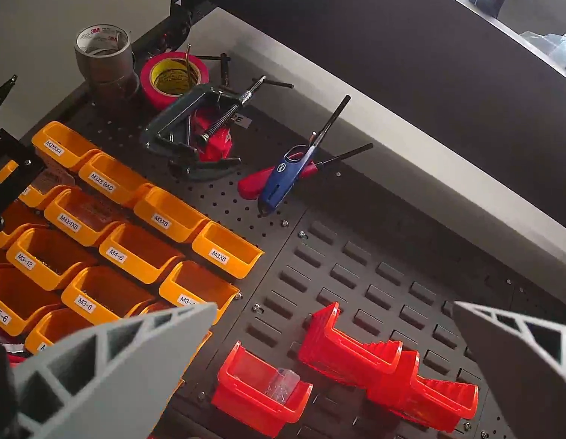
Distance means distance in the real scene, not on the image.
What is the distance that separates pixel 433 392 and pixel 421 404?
0.068 ft

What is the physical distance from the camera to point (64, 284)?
49.3 centimetres

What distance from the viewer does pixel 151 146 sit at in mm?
512

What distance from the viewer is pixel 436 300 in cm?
65.2

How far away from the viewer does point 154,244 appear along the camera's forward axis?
57.9cm

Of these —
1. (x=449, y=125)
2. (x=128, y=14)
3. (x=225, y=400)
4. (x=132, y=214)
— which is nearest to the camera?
(x=225, y=400)

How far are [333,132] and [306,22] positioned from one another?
0.890ft

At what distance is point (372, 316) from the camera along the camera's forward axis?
62.1 cm

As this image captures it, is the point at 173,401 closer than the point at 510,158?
Yes

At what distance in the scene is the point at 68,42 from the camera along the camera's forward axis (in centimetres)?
87.0

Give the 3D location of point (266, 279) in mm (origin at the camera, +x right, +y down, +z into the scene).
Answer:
(-29, 100, 616)

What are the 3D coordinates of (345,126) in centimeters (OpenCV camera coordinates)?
(15.7, -23.8, 91.5)

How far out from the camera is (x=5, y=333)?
458 mm

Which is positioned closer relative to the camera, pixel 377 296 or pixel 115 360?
pixel 115 360

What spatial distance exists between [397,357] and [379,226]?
0.298m

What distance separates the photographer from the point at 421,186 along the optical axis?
885 mm

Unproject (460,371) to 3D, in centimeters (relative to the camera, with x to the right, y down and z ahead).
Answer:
(31.4, 27.7, 60.6)

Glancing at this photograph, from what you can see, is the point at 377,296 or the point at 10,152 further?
the point at 377,296

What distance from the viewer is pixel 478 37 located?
550mm

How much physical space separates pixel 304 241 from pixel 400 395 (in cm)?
30.4

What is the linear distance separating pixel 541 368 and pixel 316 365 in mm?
467

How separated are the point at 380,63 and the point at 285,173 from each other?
0.341 m

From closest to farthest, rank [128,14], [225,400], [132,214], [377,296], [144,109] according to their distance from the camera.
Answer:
[225,400]
[132,214]
[377,296]
[144,109]
[128,14]
